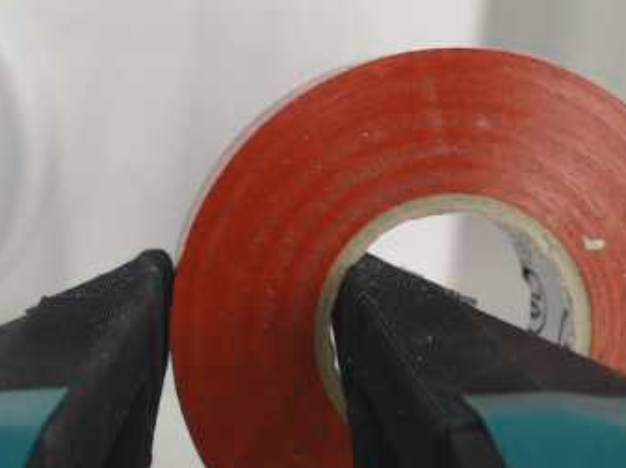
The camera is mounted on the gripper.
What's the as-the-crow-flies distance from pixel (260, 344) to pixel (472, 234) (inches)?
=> 4.1
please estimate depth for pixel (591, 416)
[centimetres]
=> 8.4
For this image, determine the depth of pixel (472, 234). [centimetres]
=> 23.3
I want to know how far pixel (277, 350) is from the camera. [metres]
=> 0.137
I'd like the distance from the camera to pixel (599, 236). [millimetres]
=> 138
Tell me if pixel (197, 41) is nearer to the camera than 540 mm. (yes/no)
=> Yes.
